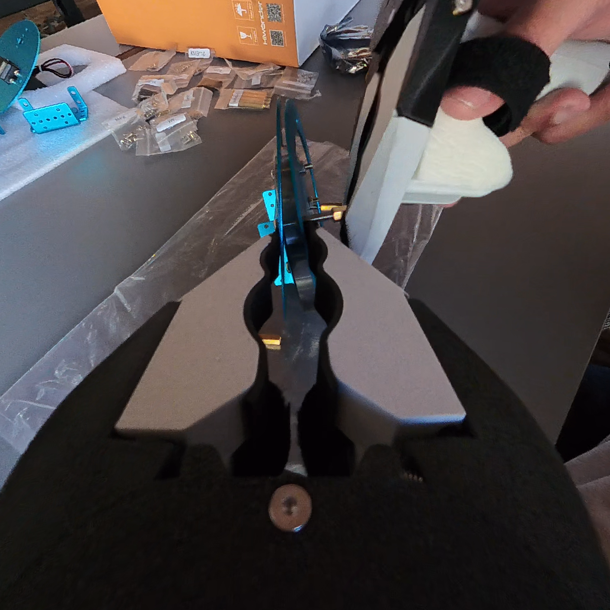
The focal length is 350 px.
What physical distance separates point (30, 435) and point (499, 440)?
23.9 centimetres

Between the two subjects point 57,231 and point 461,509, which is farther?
point 57,231

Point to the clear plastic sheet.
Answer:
[197, 254]

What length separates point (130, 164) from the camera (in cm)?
31.5

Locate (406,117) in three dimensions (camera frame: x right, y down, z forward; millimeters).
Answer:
(36, -67, 118)

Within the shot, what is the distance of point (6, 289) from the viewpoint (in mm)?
253

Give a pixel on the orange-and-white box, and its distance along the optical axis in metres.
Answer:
(197, 16), 0.370 metres

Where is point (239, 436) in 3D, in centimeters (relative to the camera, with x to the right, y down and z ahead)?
(-1.3, 2.6, 7.5)

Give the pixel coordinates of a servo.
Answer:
(7, 66)

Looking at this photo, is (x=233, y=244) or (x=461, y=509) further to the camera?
(x=233, y=244)

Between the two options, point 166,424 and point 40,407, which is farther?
point 40,407

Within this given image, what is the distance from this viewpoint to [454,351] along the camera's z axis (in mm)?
82

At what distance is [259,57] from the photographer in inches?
15.17

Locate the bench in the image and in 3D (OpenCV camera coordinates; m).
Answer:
[85,254], at (-0.170, -0.041, 0.264)

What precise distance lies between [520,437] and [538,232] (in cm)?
24.0

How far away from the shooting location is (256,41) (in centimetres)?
37.1

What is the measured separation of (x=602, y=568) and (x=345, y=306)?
0.203ft

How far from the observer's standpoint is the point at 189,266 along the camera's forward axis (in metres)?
0.25

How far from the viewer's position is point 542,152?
0.957 ft

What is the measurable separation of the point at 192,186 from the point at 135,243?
72mm

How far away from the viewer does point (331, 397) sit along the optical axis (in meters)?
0.08
